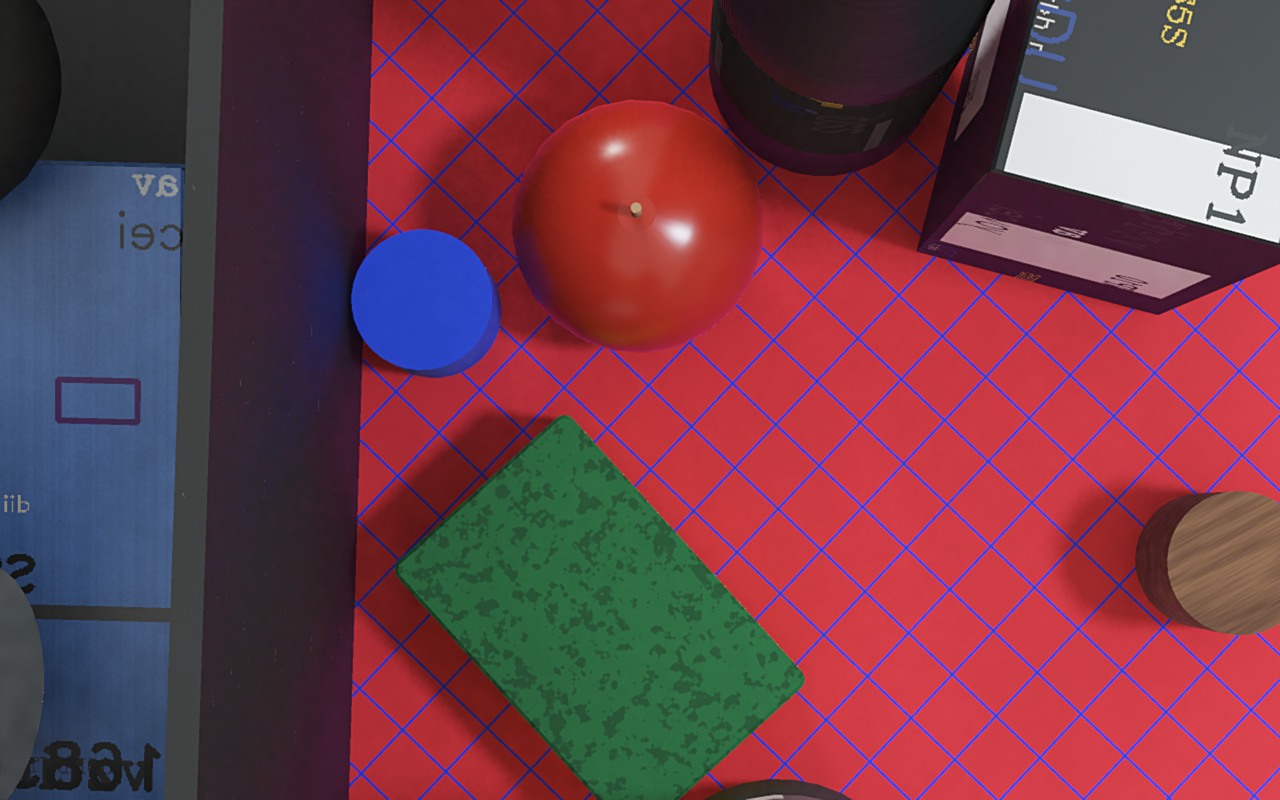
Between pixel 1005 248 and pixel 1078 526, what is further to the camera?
pixel 1078 526

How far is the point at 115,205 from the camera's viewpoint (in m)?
0.590

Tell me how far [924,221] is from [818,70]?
14.5 cm

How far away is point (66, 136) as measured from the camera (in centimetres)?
67.5

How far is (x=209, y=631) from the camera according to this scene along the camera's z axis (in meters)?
0.459

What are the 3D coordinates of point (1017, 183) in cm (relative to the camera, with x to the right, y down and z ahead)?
(7.7, -4.4, 52.4)

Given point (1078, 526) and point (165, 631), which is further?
point (1078, 526)

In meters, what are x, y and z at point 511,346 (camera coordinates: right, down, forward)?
(-0.034, -0.014, 0.674)

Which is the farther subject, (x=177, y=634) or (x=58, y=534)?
(x=58, y=534)

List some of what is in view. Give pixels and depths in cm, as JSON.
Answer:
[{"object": "cylinder", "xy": [426, 304], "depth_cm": 63.8}]

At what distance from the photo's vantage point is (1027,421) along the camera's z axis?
672 mm

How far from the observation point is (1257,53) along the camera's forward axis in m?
0.519

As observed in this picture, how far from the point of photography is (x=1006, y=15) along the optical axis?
582 millimetres

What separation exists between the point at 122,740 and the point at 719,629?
0.480ft

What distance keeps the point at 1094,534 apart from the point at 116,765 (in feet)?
0.834

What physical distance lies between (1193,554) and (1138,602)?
1.79 inches

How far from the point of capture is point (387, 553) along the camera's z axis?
672 millimetres

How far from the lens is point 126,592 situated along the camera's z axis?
0.599 metres
